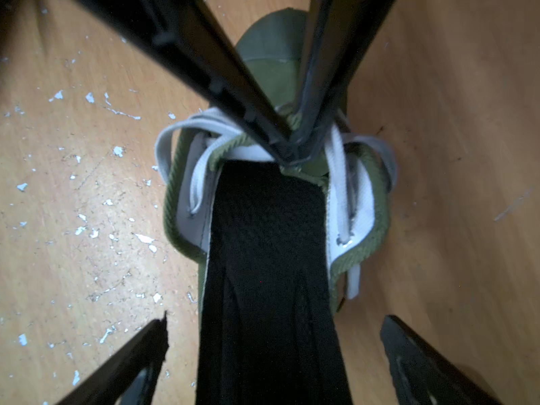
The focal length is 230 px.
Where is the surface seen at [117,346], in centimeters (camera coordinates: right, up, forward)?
(-12.1, -10.7, 18.0)

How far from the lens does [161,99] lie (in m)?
0.198

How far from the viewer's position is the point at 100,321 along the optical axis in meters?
0.180

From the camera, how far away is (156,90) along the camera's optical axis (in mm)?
199

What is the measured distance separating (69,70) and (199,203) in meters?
0.198

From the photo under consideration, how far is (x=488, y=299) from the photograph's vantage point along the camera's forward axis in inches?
8.07

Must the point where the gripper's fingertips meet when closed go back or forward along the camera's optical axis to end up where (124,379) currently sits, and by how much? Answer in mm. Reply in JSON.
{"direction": "back", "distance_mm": 17}

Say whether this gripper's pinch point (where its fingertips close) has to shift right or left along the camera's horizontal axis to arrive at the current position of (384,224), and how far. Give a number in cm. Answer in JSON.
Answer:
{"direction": "right", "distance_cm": 4.7}

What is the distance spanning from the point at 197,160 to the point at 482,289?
26.2 centimetres

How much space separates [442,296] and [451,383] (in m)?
0.177

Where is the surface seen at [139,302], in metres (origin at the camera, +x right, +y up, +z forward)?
(-0.106, -0.076, 0.184)

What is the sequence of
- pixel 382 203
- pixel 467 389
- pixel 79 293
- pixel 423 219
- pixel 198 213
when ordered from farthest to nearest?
1. pixel 423 219
2. pixel 79 293
3. pixel 198 213
4. pixel 382 203
5. pixel 467 389

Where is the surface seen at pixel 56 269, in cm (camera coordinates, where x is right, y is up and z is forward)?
(-17.3, -5.1, 18.2)

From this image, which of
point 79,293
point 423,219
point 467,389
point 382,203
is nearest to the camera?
point 467,389

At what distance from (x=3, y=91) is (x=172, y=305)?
0.223 metres

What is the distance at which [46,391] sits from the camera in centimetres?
17.4

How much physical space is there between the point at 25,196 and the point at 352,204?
0.834 feet

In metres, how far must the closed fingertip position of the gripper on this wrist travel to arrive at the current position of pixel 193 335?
0.119

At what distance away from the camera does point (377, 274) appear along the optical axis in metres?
0.199

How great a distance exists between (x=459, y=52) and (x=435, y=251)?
0.601ft

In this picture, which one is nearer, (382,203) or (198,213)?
(382,203)

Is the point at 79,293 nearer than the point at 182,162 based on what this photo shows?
No

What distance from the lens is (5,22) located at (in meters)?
0.194

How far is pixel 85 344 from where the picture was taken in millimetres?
178

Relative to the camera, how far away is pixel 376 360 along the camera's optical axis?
0.635 feet

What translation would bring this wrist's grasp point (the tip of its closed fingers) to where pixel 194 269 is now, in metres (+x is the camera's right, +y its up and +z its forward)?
(-0.062, -0.002, 0.093)

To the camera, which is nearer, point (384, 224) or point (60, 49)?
point (384, 224)
